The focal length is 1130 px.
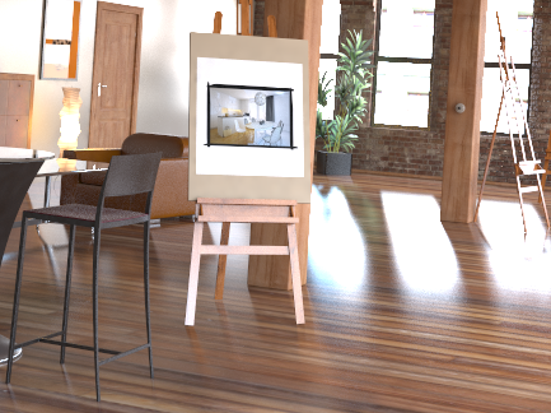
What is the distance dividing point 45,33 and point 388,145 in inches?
233

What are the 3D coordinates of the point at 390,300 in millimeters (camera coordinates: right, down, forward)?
(715, 575, 7105)

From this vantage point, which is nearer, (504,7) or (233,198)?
(233,198)

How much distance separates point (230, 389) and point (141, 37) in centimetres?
1003

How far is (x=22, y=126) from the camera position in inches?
464

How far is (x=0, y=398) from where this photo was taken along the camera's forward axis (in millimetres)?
4698

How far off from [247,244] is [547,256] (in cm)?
247

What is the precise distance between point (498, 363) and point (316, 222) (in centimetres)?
516

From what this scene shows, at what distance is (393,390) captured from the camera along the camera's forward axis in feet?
16.6

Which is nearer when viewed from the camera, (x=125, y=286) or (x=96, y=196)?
(x=125, y=286)

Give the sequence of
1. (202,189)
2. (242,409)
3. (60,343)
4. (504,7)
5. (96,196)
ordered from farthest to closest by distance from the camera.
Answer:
(504,7), (96,196), (202,189), (60,343), (242,409)

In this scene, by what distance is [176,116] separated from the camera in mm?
15471

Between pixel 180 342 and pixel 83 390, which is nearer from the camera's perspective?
pixel 83 390

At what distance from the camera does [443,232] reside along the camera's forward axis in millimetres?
10445

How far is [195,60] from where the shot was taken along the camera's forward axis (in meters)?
6.31

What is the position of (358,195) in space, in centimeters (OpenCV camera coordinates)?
(98, -13, 1337)

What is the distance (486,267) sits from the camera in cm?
858

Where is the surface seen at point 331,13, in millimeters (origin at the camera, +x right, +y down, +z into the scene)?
(847, -2929, 16978)

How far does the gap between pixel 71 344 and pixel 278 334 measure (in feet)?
4.47

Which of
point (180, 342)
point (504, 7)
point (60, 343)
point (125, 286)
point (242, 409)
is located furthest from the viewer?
point (504, 7)

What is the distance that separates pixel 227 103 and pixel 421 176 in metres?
10.3

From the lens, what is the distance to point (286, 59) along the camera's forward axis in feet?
21.2

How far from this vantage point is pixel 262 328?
6.16 metres
